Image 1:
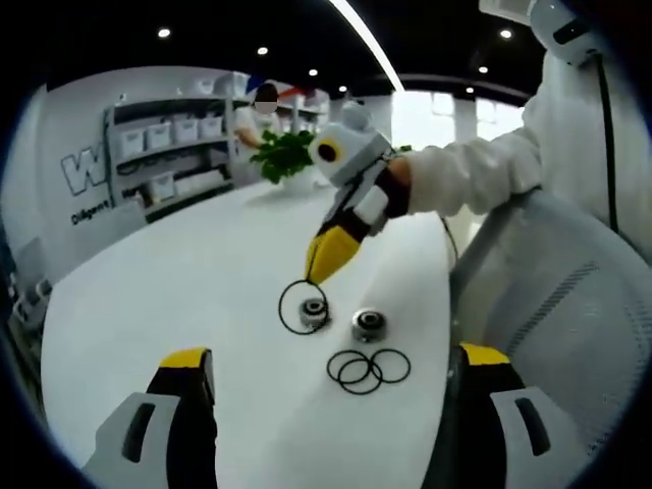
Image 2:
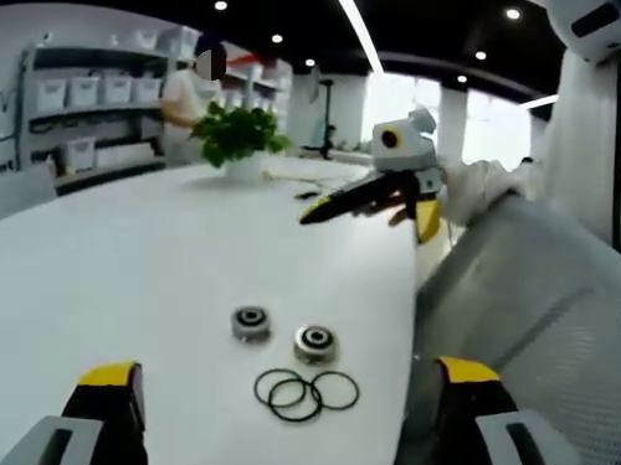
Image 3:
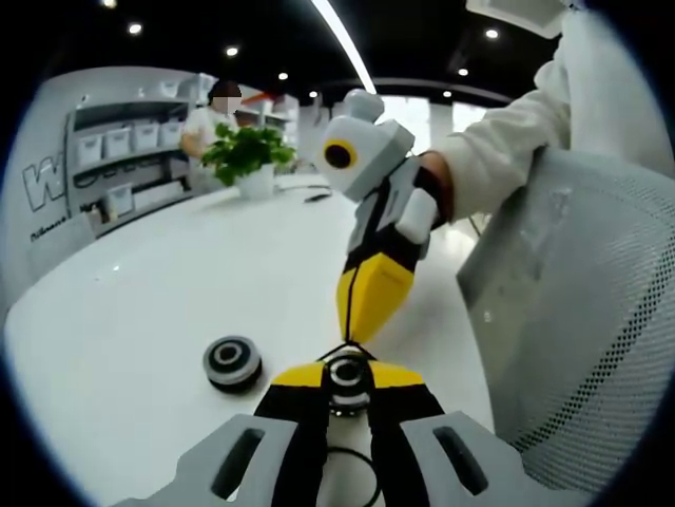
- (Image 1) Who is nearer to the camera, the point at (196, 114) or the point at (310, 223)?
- the point at (310, 223)
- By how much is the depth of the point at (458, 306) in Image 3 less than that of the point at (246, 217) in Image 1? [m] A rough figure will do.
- 0.48 m
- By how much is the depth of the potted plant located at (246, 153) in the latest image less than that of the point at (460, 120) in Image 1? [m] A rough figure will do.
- 3.07 m
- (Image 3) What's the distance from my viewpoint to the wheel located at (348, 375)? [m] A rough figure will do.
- 0.12 m
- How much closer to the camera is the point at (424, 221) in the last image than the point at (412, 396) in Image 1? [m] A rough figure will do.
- 0.02 m
